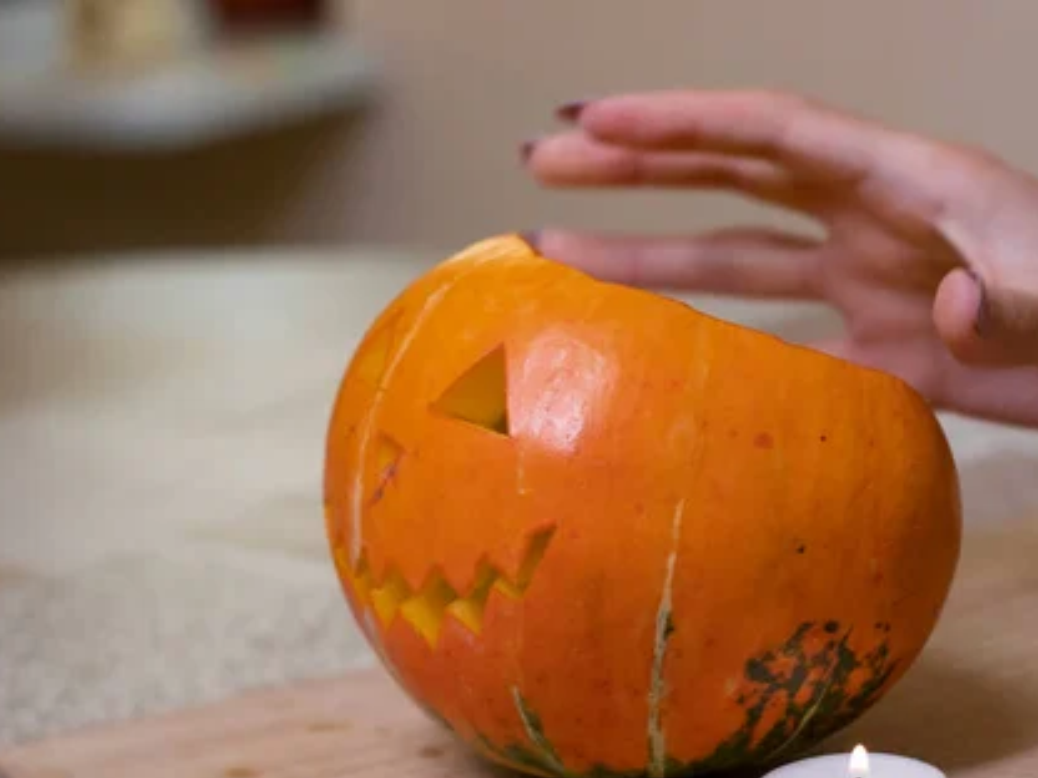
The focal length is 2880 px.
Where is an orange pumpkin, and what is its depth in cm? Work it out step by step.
Location: (630, 522)
Edges: (330, 432), (939, 612)
Span in pixels = sqrt((939 - 330)^2 + (612 - 432)^2) = 635 px
Physical span ≈ 13.7 cm
Depth = focal length * physical span / span in pixels = 2880 * 13.7 / 635 = 62.1 cm
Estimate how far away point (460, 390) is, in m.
0.636
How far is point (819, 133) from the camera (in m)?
0.766
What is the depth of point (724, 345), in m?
0.619
